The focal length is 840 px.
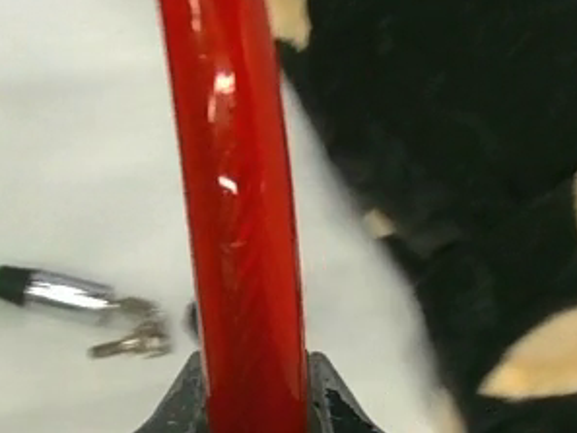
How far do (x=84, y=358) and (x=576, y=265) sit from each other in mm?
241

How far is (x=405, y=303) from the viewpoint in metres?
0.49

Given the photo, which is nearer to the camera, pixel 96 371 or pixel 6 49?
pixel 96 371

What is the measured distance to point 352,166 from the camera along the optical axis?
18.51 inches

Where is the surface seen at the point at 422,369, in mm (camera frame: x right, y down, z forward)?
(75, 86, 466)

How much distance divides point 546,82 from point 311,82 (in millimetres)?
150

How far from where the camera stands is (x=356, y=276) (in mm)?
491

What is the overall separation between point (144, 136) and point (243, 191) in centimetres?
42.3

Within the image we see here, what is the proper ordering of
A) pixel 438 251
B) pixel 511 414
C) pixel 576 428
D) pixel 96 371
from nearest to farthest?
1. pixel 576 428
2. pixel 511 414
3. pixel 96 371
4. pixel 438 251

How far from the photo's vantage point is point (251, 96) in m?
0.10

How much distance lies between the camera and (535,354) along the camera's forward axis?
1.245 feet

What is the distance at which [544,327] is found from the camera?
377 mm

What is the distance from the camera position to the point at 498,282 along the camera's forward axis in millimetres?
400

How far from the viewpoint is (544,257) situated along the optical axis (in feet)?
1.26

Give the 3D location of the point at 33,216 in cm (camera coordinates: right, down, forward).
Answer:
(-14.0, 0.0, 46.1)

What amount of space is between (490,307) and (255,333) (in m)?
0.32

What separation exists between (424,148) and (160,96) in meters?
0.18

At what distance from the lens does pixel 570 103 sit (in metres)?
0.39

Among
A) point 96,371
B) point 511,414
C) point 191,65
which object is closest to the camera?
point 191,65

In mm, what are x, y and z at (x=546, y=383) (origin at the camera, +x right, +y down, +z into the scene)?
(116, 75, 375)

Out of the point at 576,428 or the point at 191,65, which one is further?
the point at 576,428

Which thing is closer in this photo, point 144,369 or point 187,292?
point 144,369

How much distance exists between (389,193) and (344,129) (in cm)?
4.5
